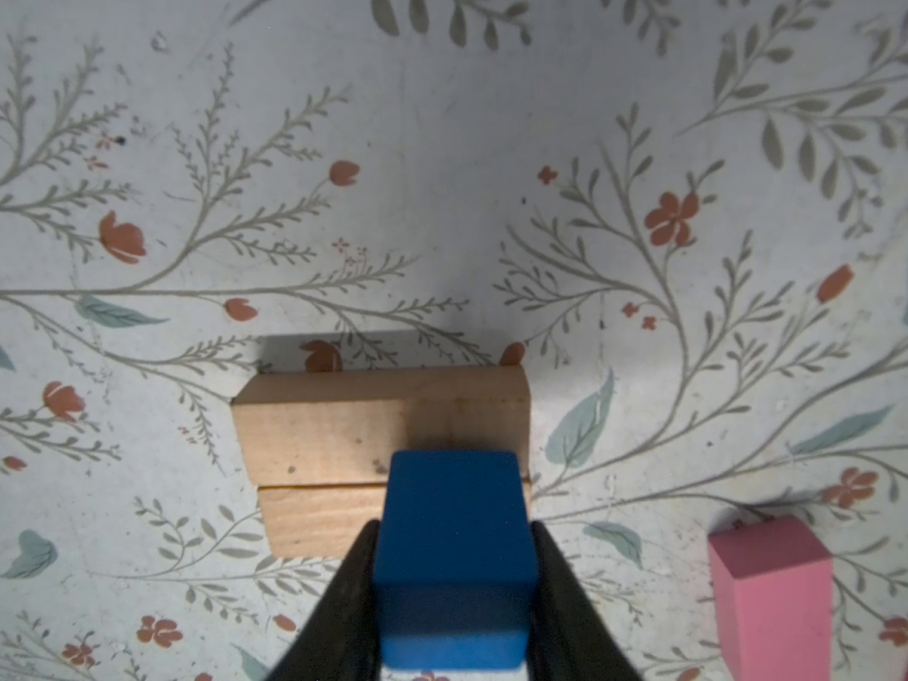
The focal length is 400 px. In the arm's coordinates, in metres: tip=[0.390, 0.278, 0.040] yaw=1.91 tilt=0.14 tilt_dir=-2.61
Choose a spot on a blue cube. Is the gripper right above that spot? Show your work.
Blue cube: pixel (455, 557)
Going straight down, the gripper lands at: (452, 543)
Gap right in the image ≈ 0.001 m
Gap up in the image ≈ 0.015 m, ignoring height (the point only appears below the landing spot because of the viewpoint)
Image right, in the arm's axes = (cos(yaw), sin(yaw)) = (cos(1.91), sin(1.91)) = (-0.333, 0.943)
Image up, in the arm's axes = (-sin(yaw), cos(yaw)) = (-0.943, -0.333)
Move = gap right × image right + gap up × image up = 0.001 × (-0.333, 0.943) + 0.015 × (-0.943, -0.333) = (-0.014, -0.004) m
New position = tip + move = (0.390, 0.278) + (-0.014, -0.004) = (0.376, 0.274) m
Length of the move = √((-0.014)² + (-0.004)²) = 0.015 m
Lined up (within 0.02 m)? 0.015 < 0.02, so yes
